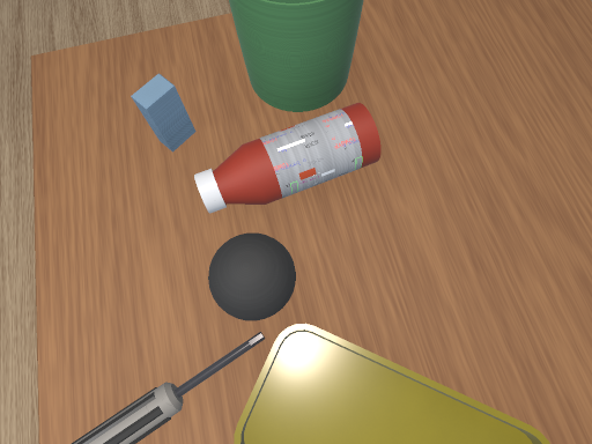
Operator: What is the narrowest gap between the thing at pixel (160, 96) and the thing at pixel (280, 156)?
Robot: About 2 inches.
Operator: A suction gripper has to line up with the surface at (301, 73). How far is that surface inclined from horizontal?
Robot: About 88°.
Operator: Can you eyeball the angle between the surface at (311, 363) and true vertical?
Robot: About 90°.
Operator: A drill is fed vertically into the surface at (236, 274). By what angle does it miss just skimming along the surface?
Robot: About 74°.
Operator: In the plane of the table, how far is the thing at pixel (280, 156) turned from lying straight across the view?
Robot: About 22°.
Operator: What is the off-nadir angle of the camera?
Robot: About 21°.
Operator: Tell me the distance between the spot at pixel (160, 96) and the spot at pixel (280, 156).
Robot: About 4 inches.
